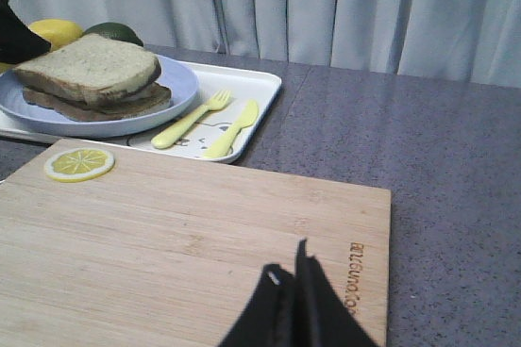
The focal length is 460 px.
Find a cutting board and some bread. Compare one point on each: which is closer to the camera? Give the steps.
Cutting board: at (122, 272), depth ≈ 31.7 cm
Bread: at (96, 70), depth ≈ 51.5 cm
Depths: 31.7 < 51.5
Closer: cutting board
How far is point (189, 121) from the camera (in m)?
0.538
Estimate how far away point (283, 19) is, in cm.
74.9
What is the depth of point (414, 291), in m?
0.339
